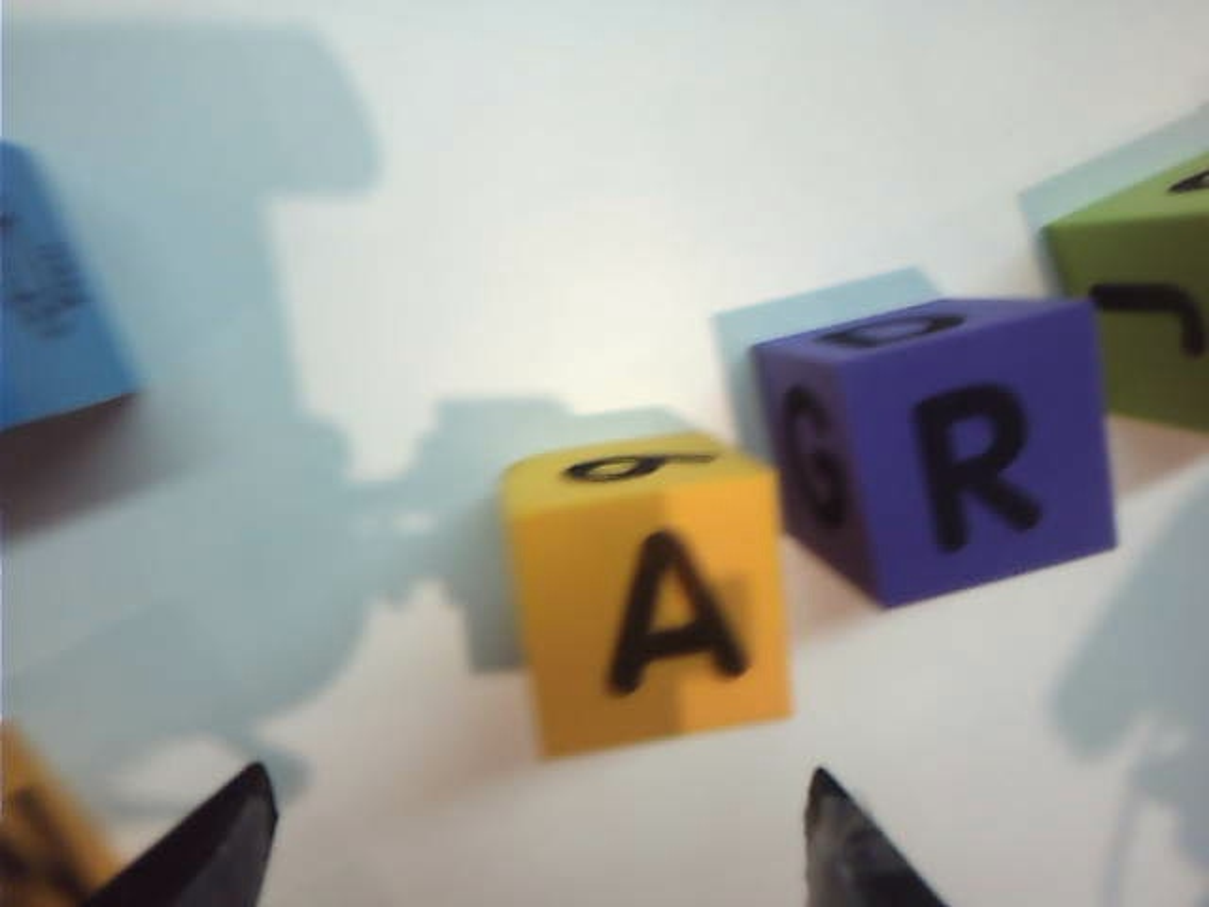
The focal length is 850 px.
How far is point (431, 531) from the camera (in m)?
0.20
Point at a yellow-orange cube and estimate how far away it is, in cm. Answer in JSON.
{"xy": [639, 539], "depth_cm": 15.2}
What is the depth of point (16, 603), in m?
0.19
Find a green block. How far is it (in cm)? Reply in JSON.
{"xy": [1130, 250], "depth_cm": 18.2}
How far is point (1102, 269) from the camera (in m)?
0.19
